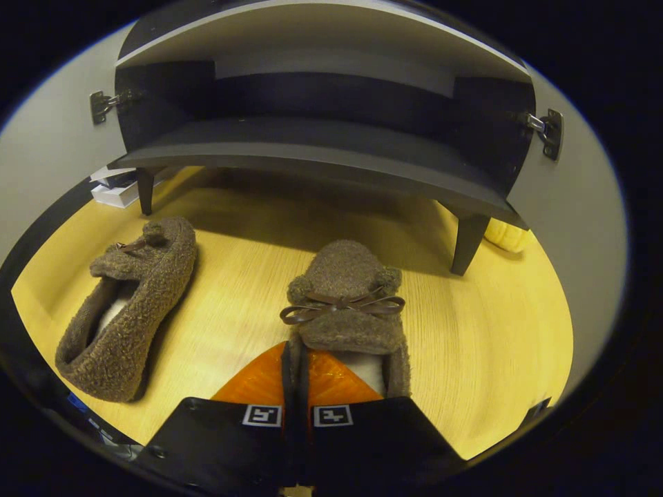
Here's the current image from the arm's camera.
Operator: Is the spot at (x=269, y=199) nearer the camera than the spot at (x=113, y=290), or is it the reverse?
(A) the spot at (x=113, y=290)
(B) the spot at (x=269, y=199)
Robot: A
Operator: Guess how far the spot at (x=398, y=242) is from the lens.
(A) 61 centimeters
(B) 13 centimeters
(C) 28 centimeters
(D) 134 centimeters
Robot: C
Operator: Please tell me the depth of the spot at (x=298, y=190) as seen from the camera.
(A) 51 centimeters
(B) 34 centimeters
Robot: B
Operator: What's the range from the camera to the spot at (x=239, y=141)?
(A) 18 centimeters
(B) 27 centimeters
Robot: A
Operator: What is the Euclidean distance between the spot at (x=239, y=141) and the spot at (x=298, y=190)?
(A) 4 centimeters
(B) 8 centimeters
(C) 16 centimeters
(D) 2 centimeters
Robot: C
